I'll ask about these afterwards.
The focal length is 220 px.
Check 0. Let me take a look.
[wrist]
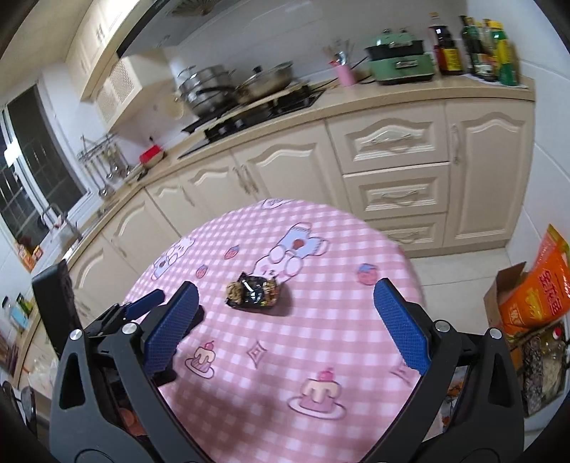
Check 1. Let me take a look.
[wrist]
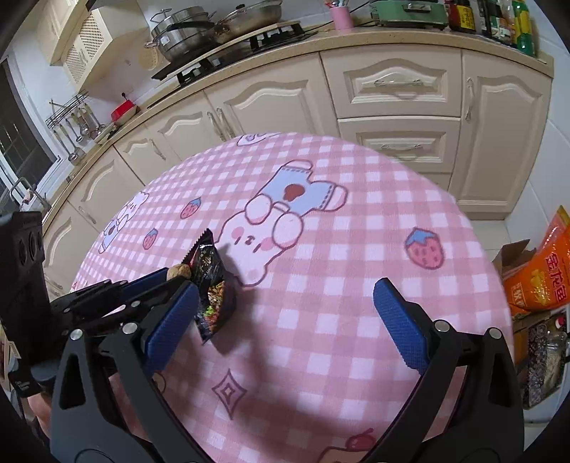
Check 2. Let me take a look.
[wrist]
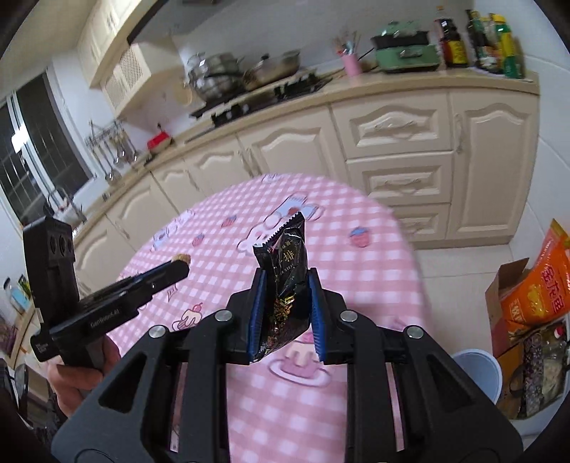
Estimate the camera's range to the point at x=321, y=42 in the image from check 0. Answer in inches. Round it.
~34 inches.
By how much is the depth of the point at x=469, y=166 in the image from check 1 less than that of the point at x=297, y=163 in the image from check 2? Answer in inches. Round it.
11 inches.
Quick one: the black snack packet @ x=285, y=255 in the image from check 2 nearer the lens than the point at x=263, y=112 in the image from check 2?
Yes.
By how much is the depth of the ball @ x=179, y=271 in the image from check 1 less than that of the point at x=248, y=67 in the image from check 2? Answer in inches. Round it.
38 inches.
